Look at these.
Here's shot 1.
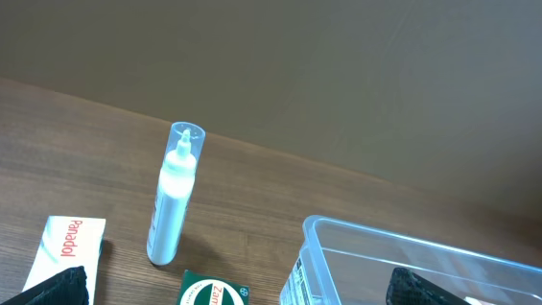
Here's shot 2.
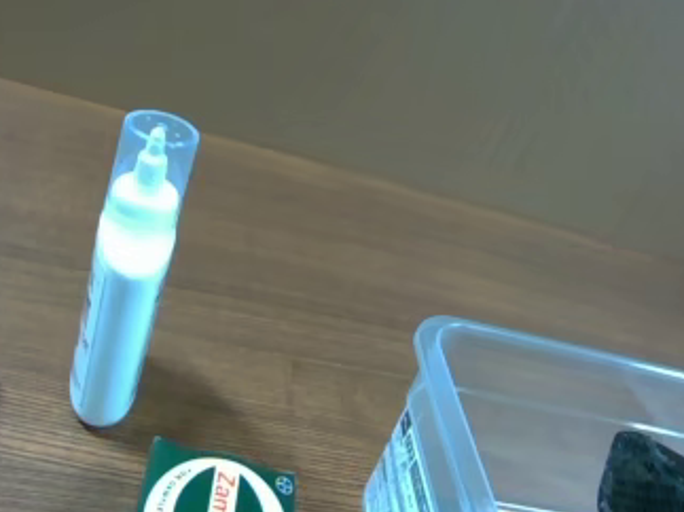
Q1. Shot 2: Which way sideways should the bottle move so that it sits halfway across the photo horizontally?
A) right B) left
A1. A) right

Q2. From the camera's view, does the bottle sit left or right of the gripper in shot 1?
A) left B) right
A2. A) left

